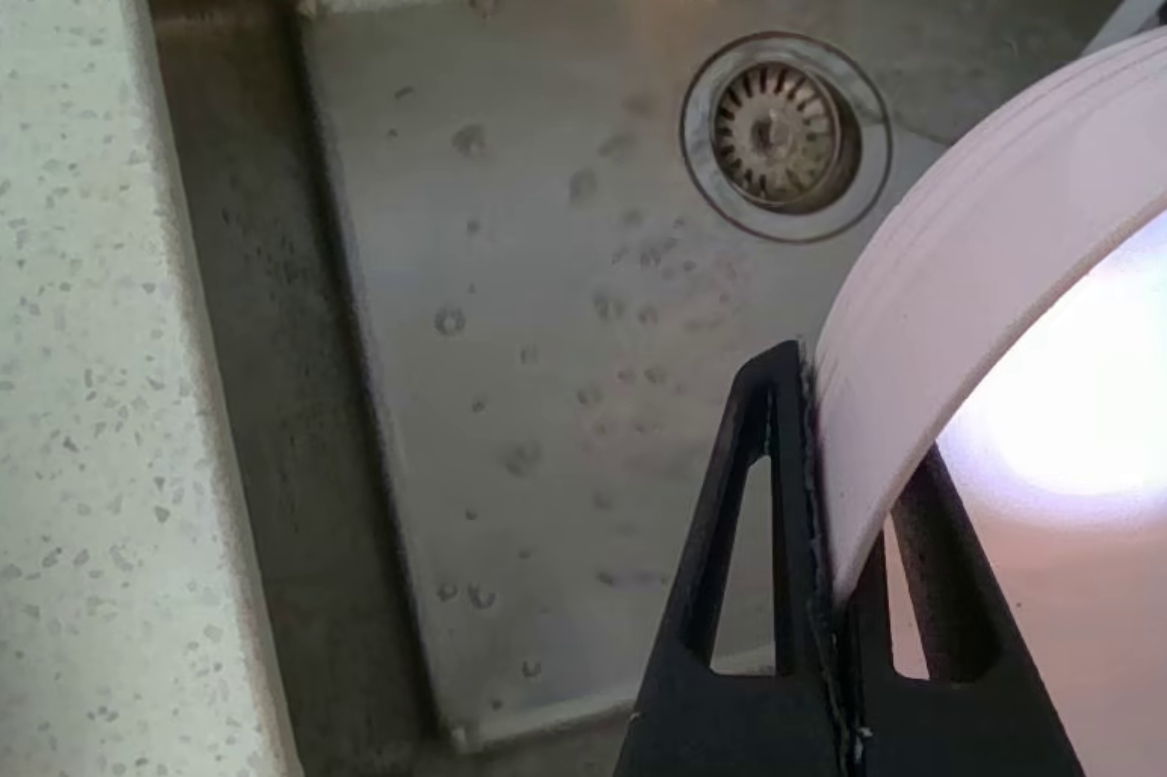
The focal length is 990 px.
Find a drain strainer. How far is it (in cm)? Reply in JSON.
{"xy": [786, 133], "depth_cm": 53.2}
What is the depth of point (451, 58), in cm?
50.1
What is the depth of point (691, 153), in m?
0.52
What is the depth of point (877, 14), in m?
0.55
